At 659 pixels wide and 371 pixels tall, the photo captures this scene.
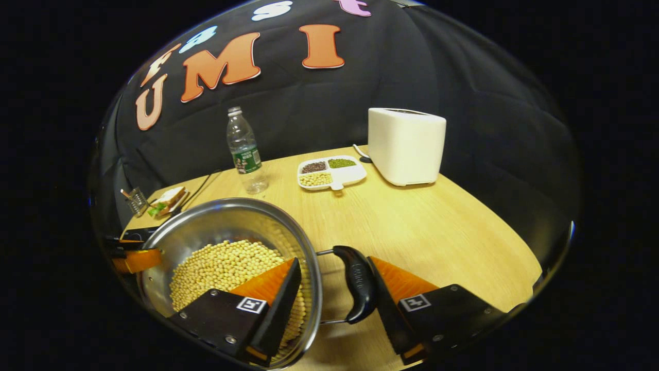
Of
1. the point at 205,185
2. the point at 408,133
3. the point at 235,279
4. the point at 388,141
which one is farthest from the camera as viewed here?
the point at 205,185

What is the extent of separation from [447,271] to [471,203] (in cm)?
19.2

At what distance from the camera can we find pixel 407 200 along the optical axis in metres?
0.28

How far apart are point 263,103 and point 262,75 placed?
135 millimetres

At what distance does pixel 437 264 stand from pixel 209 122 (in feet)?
2.63

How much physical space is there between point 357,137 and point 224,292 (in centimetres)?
68.0

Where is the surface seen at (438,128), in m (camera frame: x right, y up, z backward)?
(0.201, 0.129, -0.238)

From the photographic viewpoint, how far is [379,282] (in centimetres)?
9.3

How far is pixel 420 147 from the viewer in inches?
10.38

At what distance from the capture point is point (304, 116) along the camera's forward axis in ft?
1.83

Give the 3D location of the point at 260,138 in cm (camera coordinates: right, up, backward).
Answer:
(-26.8, 22.2, -56.5)

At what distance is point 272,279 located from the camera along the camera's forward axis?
0.10m

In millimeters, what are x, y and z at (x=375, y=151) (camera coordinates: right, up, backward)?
(109, 105, -380)

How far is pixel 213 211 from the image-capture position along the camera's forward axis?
0.20 m

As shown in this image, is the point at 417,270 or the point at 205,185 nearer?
the point at 417,270

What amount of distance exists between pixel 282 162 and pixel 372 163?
11.58 inches

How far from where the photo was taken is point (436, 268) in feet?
0.50

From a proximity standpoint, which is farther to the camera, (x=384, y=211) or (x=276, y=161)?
(x=276, y=161)

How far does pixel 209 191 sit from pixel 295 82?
52.0cm

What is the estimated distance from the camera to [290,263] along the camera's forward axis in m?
0.13

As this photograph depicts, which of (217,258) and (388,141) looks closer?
(217,258)

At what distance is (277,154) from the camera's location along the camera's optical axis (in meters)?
0.61

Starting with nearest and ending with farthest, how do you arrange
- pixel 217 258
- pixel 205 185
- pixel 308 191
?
pixel 217 258, pixel 308 191, pixel 205 185
